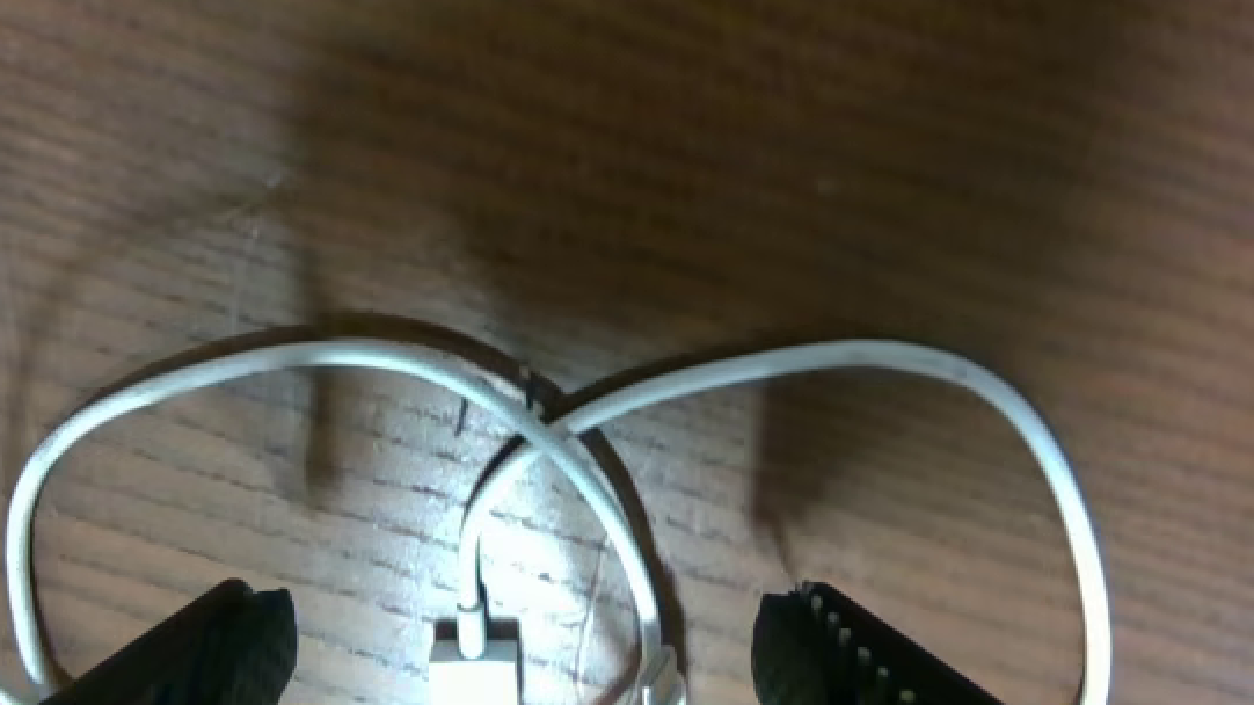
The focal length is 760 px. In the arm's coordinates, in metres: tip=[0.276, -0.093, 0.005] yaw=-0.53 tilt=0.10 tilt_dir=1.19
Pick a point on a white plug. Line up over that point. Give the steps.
White plug: at (471, 682)
Spot straight below the gripper: (522, 554)
Error right in the image ~ -0.007 m
Error up in the image ~ -0.023 m
Image right, in the arm's axes = (cos(yaw), sin(yaw)) = (cos(-0.53), sin(-0.53)) = (0.863, -0.506)
Image up, in the arm's axes = (-sin(yaw), cos(yaw)) = (0.506, 0.863)
Move = error right * image right + error up * image up = -0.007 * (0.863, -0.506) + (-0.023) * (0.506, 0.863) = (-0.018, -0.016) m
New position = tip + move = (0.276, -0.093) + (-0.018, -0.016) = (0.258, -0.109) m
Distance to move = sqrt((-0.018)**2 + (-0.016)**2) = 0.024 m
Lined up before the move (within 0.02 m)? 0.024 >= 0.02, so no
